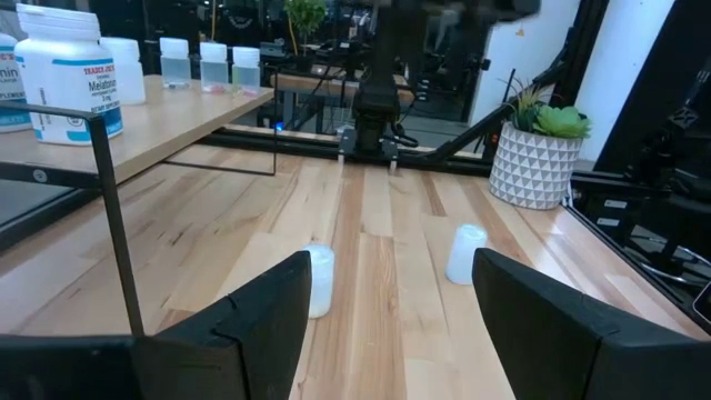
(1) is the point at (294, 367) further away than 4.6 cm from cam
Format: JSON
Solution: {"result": true}
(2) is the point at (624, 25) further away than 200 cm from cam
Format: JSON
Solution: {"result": true}
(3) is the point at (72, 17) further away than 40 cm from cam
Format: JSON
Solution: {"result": false}
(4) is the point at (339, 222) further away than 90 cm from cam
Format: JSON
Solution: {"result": false}
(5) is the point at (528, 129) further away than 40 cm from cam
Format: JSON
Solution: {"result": true}
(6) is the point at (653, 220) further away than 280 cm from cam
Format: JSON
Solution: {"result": false}
